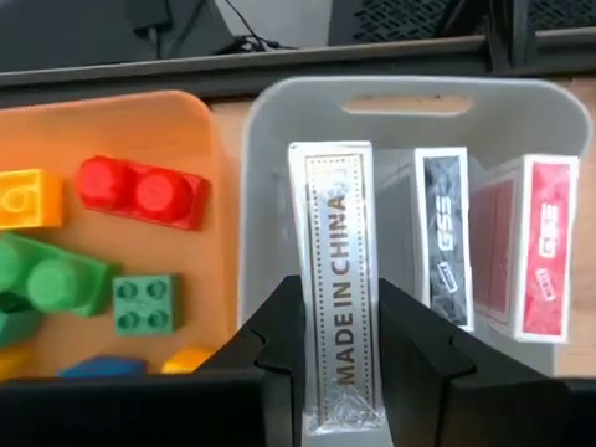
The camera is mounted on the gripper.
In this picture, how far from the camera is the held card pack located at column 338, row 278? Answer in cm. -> roughly 8.9 cm
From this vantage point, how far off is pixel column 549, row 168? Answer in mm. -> roughly 137 mm
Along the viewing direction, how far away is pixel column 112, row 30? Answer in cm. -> roughly 62.2 cm
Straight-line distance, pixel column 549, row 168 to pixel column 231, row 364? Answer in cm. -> roughly 13.0 cm
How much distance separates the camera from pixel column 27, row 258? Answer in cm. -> roughly 20.8 cm
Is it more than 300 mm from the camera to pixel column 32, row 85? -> no
